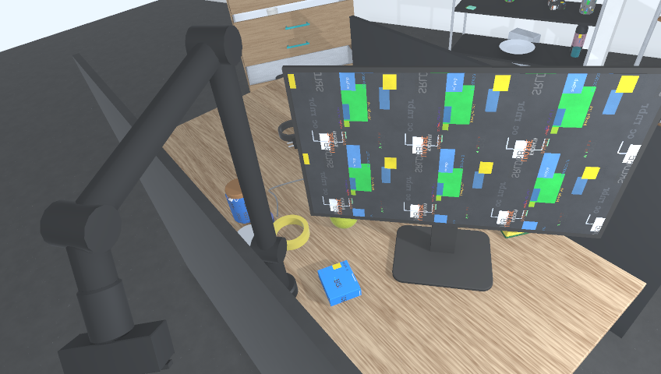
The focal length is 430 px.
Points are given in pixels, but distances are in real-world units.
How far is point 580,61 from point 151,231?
246.4 cm

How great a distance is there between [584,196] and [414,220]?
32.6cm

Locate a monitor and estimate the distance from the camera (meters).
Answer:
(470, 153), 0.784 meters

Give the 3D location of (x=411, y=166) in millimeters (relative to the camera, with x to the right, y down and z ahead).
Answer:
(157, -40, 832)

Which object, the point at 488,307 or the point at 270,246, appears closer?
the point at 270,246

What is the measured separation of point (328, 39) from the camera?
2.64m

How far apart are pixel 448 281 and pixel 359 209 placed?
254 millimetres

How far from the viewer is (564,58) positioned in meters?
2.42

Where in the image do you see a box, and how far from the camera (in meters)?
(339, 283), 0.951 meters

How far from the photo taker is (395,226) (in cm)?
109.2

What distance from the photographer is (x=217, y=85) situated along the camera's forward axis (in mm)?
619

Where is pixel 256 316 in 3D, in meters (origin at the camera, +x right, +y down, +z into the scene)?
(-0.142, 0.251, 0.826)

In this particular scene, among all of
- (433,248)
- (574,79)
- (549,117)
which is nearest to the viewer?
(574,79)

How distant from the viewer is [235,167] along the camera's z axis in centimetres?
72.2

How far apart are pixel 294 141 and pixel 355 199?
50.1cm

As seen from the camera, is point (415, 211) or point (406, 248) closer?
point (415, 211)

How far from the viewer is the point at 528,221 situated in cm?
87.0

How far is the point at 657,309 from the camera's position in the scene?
1.56m

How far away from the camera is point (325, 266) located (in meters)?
1.02
